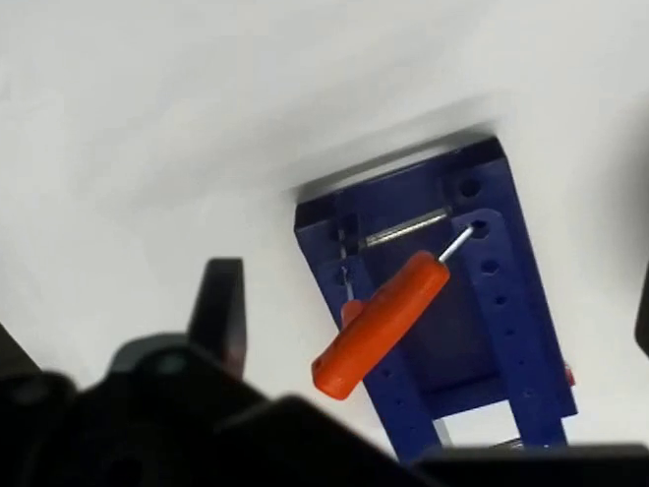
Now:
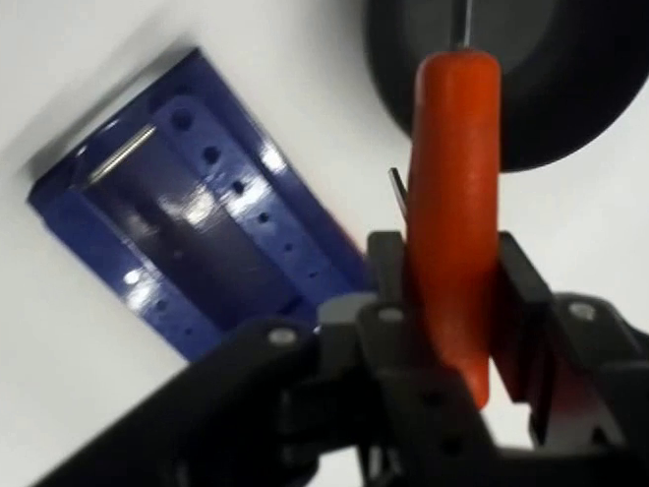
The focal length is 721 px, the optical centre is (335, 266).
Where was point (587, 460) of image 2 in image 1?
on the gripper
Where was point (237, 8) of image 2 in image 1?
[555, 123]
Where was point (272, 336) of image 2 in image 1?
on the gripper
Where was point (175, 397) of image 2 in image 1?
on the gripper
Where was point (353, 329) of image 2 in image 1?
on the gripper
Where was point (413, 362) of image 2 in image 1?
on the gripper
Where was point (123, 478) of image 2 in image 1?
on the gripper
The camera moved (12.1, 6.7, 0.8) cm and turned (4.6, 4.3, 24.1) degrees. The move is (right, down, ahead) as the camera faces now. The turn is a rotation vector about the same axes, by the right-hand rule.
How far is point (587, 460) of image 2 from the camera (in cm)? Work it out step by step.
Same point in image 1: it moves with the camera, so can't triangulate
Depth by eye ≈ 9.6 cm
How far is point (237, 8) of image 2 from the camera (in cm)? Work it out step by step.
Same point in image 1: (555, 123)
Lens distortion: small
Without the rotation = (555, 123) rotated by (-4.6, -4.3, -24.1) degrees = (433, 119)
Shift in x = 433 − 237 = 196 px
Pixels from centre = 433 − 335 = 98 px
Depth = (focal length × move right − pixels from centre × move ahead) / shift = (721 × 12.1 − 98 × 0.8) / 196 = (8724.1 − 78.4) / 196 = 8645.7 / 196 = 44.1 cm
